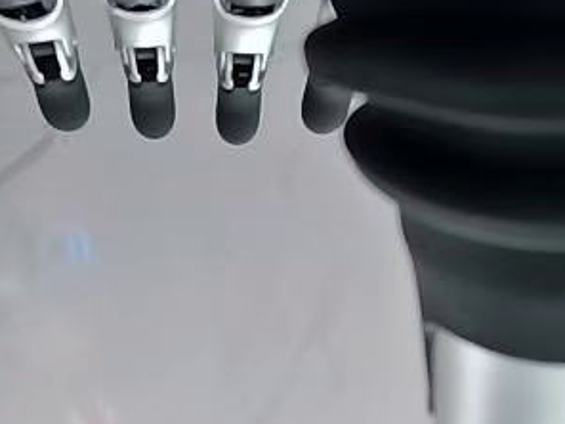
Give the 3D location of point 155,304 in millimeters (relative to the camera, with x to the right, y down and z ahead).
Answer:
(-159, 114, 717)

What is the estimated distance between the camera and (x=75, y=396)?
0.668 m

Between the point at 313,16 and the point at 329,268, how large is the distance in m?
0.343

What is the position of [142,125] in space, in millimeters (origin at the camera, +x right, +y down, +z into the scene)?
(-46, -28, 190)

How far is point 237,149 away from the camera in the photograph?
2.524 ft

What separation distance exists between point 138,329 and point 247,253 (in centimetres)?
17.3

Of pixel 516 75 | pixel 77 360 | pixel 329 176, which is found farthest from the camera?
pixel 329 176

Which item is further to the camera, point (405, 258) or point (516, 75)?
point (405, 258)

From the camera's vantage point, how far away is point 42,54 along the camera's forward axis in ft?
0.478

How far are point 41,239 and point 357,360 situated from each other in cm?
48.6

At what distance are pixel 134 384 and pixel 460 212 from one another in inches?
27.77

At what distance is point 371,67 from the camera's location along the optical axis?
6.4 centimetres

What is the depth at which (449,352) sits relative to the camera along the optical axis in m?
0.079

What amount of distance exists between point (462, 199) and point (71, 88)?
13.1 centimetres

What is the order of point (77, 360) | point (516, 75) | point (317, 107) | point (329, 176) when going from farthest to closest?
point (329, 176) > point (77, 360) > point (317, 107) > point (516, 75)

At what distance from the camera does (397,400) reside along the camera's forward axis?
922mm

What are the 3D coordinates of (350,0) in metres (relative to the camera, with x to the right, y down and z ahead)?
(0.007, -0.022, 0.065)

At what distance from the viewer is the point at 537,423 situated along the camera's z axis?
0.078 m

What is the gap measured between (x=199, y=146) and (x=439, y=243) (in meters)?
0.688

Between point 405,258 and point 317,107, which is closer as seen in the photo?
point 317,107

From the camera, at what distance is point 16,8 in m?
0.120

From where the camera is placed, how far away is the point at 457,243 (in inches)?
2.73

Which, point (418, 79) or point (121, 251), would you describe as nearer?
point (418, 79)
